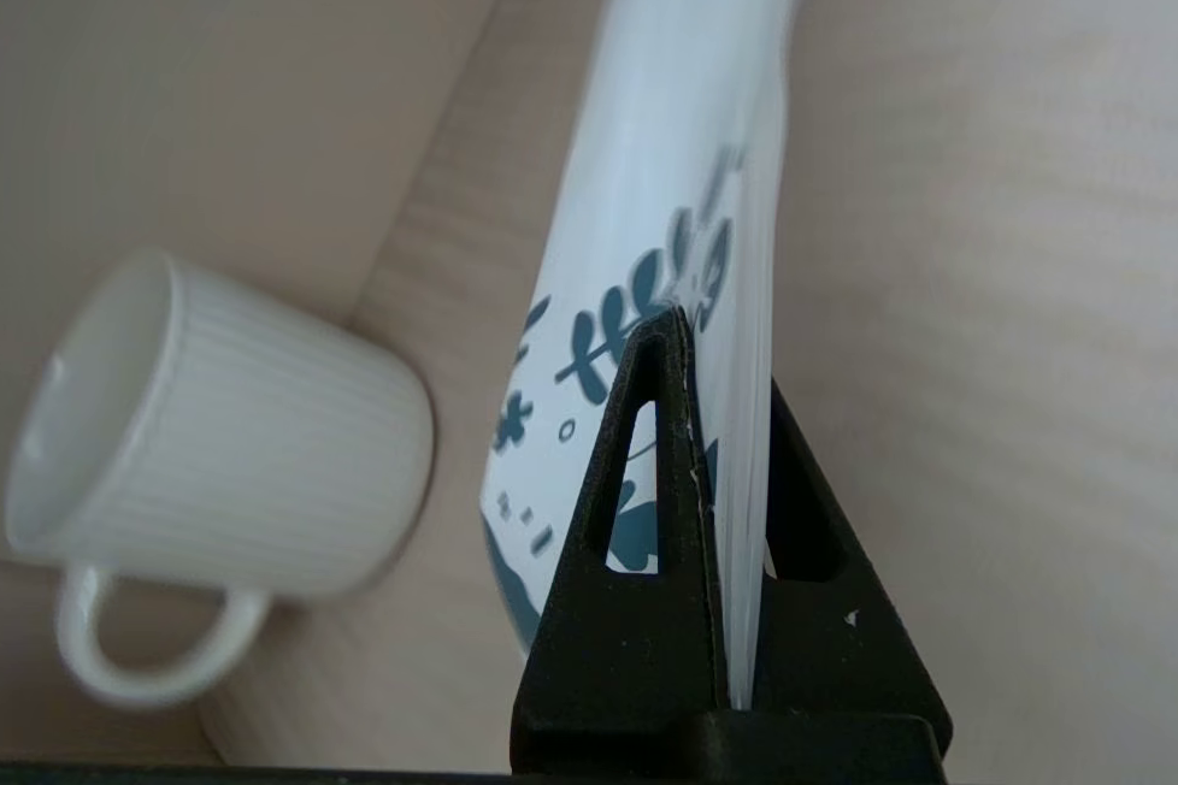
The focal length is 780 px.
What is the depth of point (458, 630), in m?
0.243
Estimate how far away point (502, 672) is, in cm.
22.8
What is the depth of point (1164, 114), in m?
0.165
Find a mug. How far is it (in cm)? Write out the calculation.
Location: (247, 461)
Endpoints: (110, 705), (293, 307)
Size in pixels = sqrt((293 - 110)^2 + (705 - 307)^2) = 438 px
True size: about 12.7 cm
Distance = focal length * true size / size in pixels = 780 * 12.7 / 438 = 22.6 cm
